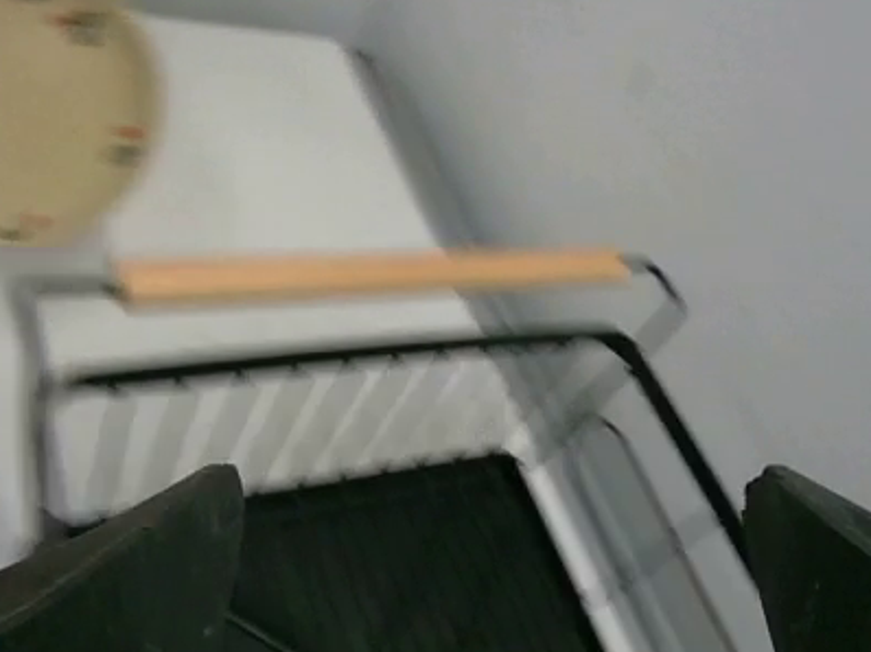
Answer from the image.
(1) Scanning sideways across the image, starting from which edge, left or right, would the cream floral plate located at (14, 106) turn up sooner?
Solution: Left.
(2) To put the cream floral plate located at (14, 106) at the image centre by turning the camera, should the camera turn right or left?
Solution: Left.
